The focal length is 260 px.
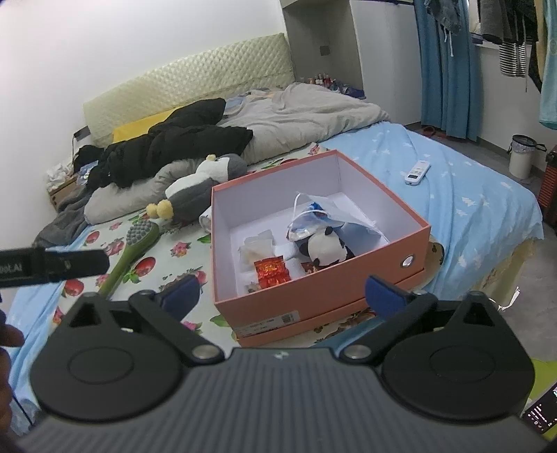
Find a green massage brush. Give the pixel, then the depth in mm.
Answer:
[136, 247], 603 mm

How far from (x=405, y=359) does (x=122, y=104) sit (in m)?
2.309

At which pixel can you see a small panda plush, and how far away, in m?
(326, 247), 0.382 m

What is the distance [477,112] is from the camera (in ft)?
5.353

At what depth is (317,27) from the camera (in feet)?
6.043

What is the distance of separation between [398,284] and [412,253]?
0.191 feet

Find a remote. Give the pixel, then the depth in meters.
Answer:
(418, 173), 0.627 meters

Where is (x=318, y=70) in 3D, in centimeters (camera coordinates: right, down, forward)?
(32.6, -132.6, 206.3)

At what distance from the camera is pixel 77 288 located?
1.726ft

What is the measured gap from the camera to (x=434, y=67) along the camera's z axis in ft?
5.788

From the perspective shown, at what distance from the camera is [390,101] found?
197.6 cm

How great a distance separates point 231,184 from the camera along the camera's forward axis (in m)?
0.573

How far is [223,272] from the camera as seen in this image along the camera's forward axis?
0.395 m

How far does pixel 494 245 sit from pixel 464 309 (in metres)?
0.521

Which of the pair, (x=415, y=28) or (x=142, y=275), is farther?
(x=415, y=28)

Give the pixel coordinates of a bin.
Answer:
(520, 157)

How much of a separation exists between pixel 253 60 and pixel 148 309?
2.211 metres

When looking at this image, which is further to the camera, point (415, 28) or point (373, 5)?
point (415, 28)

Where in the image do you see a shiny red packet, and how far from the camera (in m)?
(272, 270), 0.434 m

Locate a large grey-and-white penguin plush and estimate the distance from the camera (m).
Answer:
(198, 188), 0.647 m

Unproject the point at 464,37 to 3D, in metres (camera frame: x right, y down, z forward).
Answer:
(1.436, -1.408, 1.268)

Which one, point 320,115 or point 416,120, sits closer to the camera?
point 320,115

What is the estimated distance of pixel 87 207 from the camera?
0.836 metres
